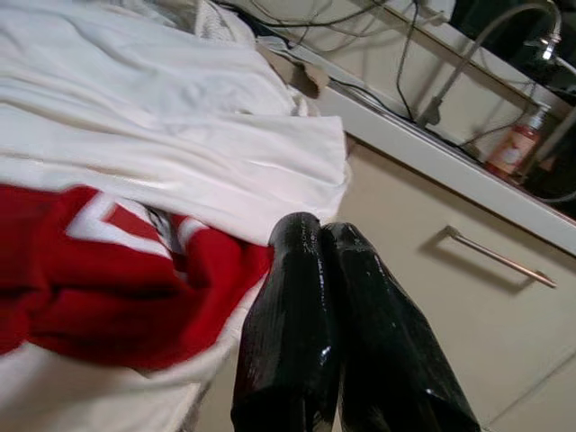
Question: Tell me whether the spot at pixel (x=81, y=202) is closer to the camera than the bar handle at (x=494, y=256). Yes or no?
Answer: Yes.

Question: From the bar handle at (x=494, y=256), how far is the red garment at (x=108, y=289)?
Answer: 57.0 centimetres.

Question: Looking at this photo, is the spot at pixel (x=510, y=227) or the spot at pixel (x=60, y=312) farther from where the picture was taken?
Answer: The spot at pixel (x=510, y=227).

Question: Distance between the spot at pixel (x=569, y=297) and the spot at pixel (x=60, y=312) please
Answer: 74.7 centimetres.

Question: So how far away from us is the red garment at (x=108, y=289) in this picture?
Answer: 13.1 centimetres.

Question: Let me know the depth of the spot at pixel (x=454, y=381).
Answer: 6.1 centimetres.

